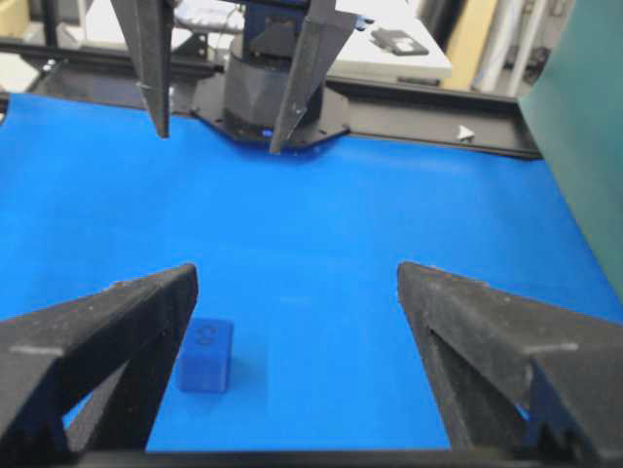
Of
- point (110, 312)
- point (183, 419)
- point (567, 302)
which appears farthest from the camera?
point (567, 302)

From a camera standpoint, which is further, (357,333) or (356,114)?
(356,114)

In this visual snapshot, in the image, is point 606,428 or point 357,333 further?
point 357,333

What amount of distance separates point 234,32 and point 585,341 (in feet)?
3.548

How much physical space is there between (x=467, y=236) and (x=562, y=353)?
0.600 m

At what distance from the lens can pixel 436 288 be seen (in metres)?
0.126

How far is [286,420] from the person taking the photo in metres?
0.464

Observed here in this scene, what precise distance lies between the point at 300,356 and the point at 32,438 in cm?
44.2

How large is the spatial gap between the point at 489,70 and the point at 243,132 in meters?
1.961

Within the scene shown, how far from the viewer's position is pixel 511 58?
256.0 centimetres

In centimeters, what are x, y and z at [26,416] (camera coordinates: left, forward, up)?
(3.4, 7.7, -2.1)

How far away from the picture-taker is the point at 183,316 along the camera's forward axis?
0.481 ft

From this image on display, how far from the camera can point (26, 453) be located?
7.8cm

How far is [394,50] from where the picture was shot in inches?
45.49

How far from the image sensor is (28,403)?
77mm

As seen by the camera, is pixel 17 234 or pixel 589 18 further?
pixel 589 18

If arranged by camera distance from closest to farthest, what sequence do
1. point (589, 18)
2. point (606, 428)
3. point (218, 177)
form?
point (606, 428) → point (218, 177) → point (589, 18)

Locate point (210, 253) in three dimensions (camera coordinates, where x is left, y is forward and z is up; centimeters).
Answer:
(9.2, 59.5, -1.1)

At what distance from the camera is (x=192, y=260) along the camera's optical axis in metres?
0.583

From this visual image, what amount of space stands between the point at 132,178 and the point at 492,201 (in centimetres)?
40.1

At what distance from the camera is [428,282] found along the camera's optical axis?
13.2 cm

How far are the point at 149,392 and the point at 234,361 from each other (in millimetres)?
379

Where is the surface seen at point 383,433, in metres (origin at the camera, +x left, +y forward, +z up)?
(-0.056, 0.470, -0.142)
